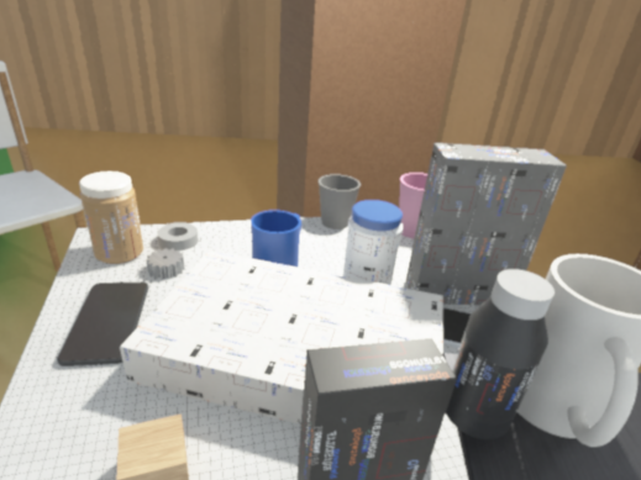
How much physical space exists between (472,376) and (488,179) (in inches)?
13.64

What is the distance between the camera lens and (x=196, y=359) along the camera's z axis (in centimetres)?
44.4

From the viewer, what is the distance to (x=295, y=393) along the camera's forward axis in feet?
1.390

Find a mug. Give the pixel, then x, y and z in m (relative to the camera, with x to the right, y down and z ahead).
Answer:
[276, 242], at (-0.063, 0.004, 0.625)

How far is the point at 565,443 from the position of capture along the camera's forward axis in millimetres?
278

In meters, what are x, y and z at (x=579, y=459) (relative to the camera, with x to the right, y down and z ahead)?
(0.162, 0.137, 0.268)

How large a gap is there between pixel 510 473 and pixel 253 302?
1.122 feet

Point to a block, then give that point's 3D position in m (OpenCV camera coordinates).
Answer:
(152,460), at (-0.139, 0.183, 0.359)

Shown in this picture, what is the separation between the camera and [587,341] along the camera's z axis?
9.77 inches

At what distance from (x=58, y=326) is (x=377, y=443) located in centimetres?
44.6

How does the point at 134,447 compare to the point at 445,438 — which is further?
the point at 445,438

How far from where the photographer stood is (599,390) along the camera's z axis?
259 mm

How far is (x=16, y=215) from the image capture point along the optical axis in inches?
56.21

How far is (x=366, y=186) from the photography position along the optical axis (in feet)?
5.986

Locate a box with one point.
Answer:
(266, 331)

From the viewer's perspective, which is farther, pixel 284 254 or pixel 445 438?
pixel 284 254

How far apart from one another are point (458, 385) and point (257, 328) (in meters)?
0.269

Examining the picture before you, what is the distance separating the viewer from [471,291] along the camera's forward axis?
63.3 cm

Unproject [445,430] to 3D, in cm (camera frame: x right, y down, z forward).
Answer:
(13.0, 19.9, 45.1)
